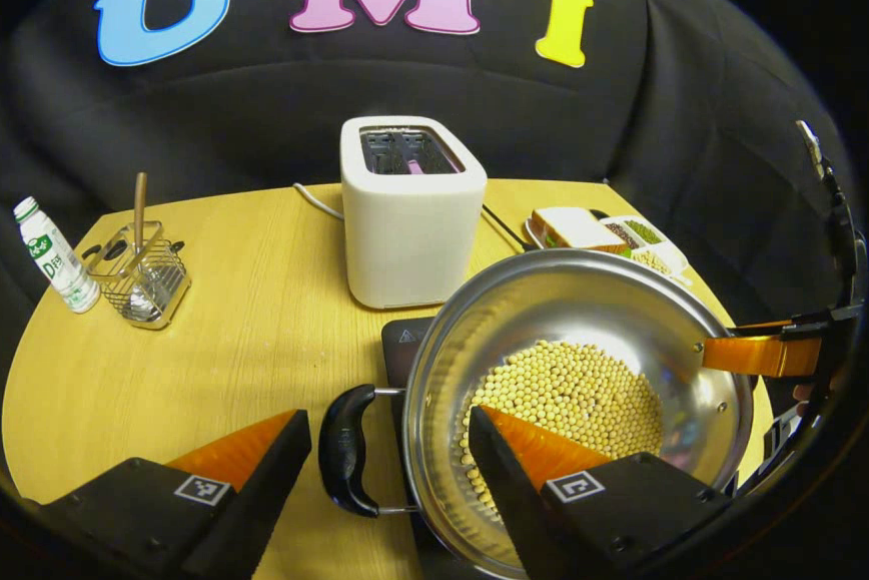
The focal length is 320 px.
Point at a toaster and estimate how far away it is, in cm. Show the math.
Pixel: (411, 208)
Opposite edges: (344, 214), (481, 208)
Apparent size = sqrt((481 - 344)^2 + (214 - 208)^2) = 137 px
Real size ≈ 11.3 cm
Depth = focal length * real size / apparent size = 320 * 11.3 / 137 = 26.4 cm
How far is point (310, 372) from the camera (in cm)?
28.9
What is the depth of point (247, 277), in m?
0.381
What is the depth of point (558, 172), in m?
0.756
